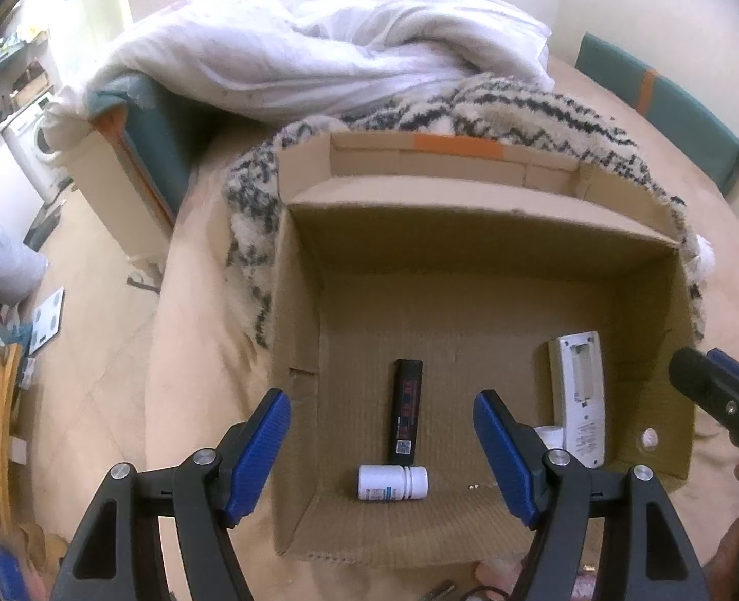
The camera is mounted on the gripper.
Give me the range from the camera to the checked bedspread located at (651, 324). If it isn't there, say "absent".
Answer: absent
Would you say the point at (630, 321) or the point at (572, 226) is farther from the camera?
Answer: The point at (630, 321).
What's the z-distance of the white remote from the camera? If it isn't there, say "absent".
Answer: 8.2 inches.
